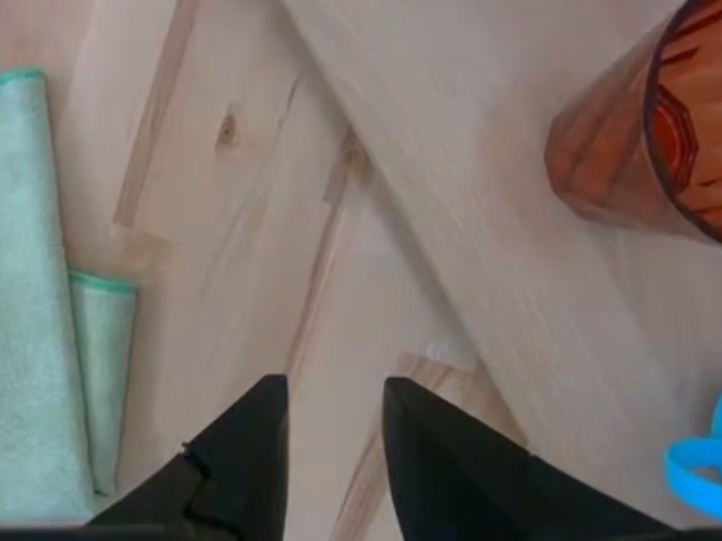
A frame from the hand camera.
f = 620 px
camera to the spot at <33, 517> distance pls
32.6 cm
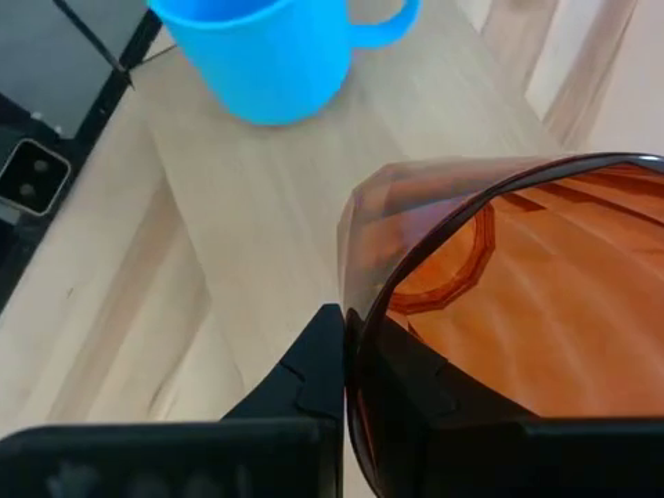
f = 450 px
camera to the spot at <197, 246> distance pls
24.8 cm
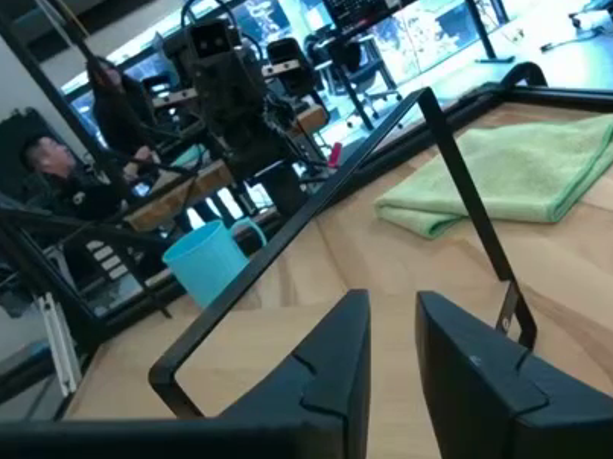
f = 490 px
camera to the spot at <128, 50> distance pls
498.9 cm
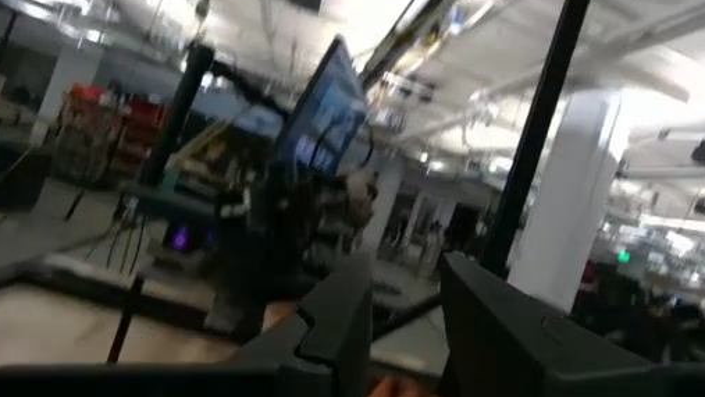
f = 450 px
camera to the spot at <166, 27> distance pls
507.5 cm
